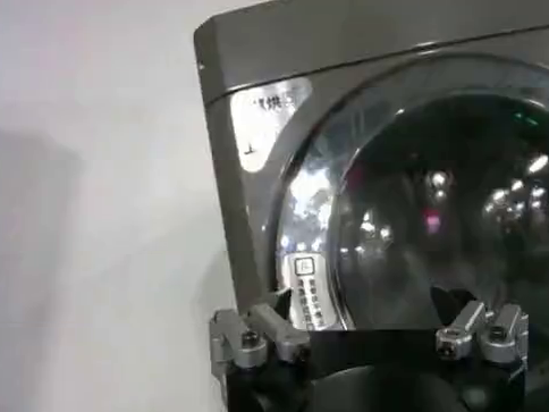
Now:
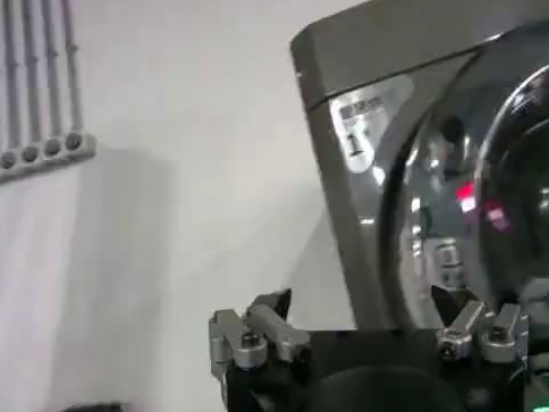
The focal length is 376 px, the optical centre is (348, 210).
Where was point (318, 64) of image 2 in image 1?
[220, 58]
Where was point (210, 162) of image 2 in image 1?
[123, 155]
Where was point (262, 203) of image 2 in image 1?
[178, 202]
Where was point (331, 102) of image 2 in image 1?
[231, 98]
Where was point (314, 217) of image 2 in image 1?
hidden
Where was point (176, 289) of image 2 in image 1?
[73, 291]
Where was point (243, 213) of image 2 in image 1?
[156, 212]
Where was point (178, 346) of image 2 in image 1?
[70, 355]
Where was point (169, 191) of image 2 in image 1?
[73, 183]
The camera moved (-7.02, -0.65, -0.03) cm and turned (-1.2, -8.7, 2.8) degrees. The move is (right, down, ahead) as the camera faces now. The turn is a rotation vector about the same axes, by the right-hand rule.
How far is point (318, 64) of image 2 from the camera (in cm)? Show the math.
In image 1: (220, 58)
Lens distortion: small
With the camera's turn undone = (220, 58) rotated by (1.2, 8.7, -2.8) degrees = (273, 60)
Shift in x = 273 - 318 = -45 px
Pixels from centre = 273 - 348 = -75 px
Depth = (focal length * move right - pixels from centre * move ahead) / shift = (376 * (-7.02) - (-75) * (-0.03)) / (-45) = (-2639.52 - 2.25) / (-45) = -2641.77 / (-45) = 58.7 cm
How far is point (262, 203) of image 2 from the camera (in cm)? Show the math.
In image 1: (178, 202)
Lens distortion: small
With the camera's turn undone = (178, 202) rotated by (1.2, 8.7, -2.8) degrees = (242, 201)
Shift in x = 242 - 262 = -20 px
Pixels from centre = 242 - 348 = -106 px
Depth = (focal length * move right - pixels from centre * move ahead) / shift = (376 * (-7.02) - (-106) * (-0.03)) / (-20) = (-2639.52 - 3.18) / (-20) = -2642.7 / (-20) = 132.1 cm
